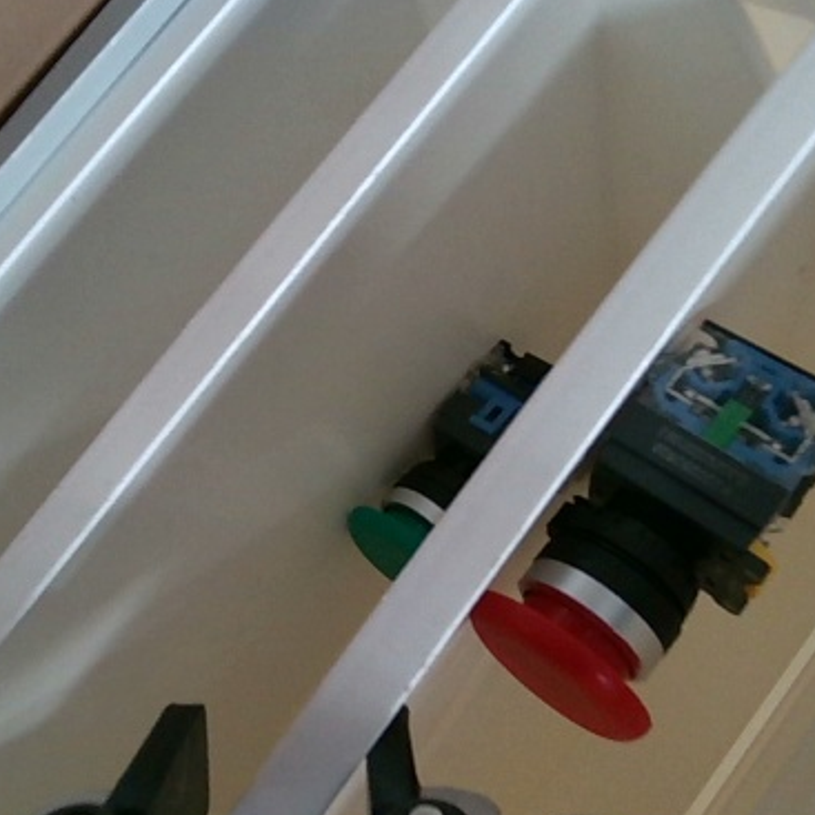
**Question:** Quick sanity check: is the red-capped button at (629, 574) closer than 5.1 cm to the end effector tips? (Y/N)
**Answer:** N

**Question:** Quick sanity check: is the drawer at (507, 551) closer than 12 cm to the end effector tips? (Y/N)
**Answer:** Y

